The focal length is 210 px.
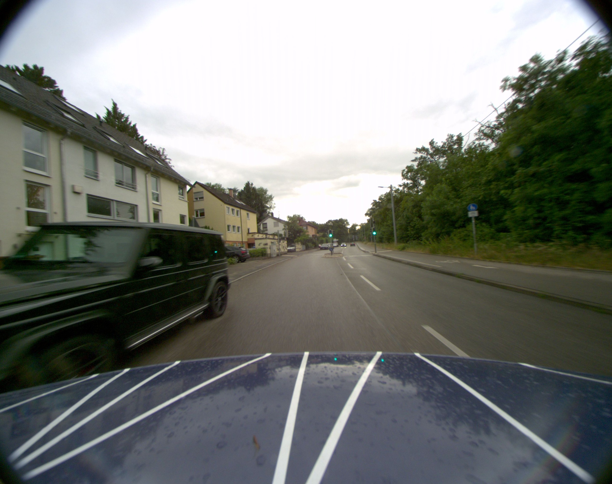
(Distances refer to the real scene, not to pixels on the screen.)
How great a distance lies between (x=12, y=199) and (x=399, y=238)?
34.1 metres

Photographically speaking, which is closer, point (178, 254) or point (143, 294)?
point (143, 294)

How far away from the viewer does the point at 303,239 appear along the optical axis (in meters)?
47.0

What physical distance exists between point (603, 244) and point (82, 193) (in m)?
23.6

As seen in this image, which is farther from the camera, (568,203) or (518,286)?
(568,203)

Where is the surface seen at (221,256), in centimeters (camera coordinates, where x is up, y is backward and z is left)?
(-29, -525, 209)

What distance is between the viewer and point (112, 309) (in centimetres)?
239

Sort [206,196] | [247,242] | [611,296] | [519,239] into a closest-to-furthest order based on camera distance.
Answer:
[611,296] < [519,239] < [206,196] < [247,242]

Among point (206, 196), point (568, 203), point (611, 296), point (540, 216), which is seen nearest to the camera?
point (611, 296)

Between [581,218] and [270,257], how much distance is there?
23690mm

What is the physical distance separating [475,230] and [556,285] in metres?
10.5

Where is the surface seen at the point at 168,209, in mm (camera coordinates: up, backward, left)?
(3003, -18678, 12073)

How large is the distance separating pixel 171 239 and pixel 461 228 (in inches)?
814

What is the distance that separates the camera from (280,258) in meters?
25.0

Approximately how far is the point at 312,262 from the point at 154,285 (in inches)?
608

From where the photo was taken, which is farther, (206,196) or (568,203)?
(206,196)

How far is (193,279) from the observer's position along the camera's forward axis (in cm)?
391

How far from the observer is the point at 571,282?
6.16 metres

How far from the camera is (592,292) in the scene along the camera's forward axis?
5.11 metres

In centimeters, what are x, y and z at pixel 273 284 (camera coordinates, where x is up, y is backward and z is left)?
(-169, -901, 142)

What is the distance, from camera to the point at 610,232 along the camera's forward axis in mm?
7335

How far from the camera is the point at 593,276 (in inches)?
255

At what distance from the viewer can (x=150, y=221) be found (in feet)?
54.6
